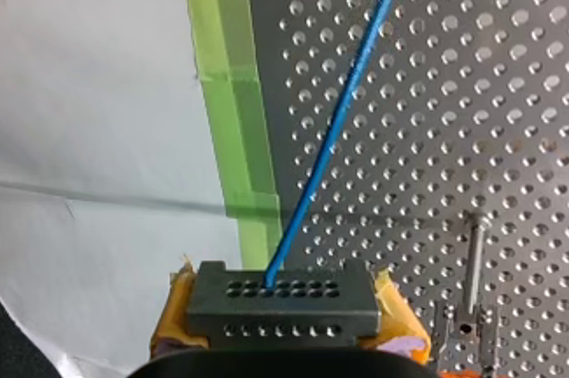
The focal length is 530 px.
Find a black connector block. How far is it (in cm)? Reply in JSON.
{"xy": [284, 303], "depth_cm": 11.4}
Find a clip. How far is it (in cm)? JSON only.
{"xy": [473, 286], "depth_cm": 30.8}
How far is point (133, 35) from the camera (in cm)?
41.8
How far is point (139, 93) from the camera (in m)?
0.44
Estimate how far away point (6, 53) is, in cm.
47.7
